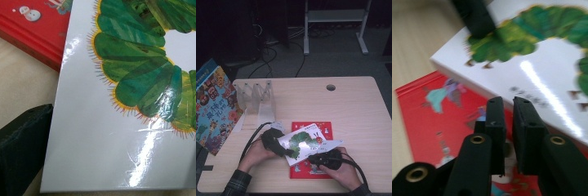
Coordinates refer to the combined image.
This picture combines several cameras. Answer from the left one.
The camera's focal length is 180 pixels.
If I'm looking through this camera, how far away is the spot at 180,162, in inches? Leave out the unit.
2.9
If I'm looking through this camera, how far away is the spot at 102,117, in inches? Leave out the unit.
3.1
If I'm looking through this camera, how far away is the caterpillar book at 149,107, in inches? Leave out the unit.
3.3
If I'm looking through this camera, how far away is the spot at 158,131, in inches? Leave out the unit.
3.1
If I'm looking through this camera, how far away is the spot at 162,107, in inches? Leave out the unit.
3.3
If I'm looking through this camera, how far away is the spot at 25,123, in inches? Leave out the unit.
2.6
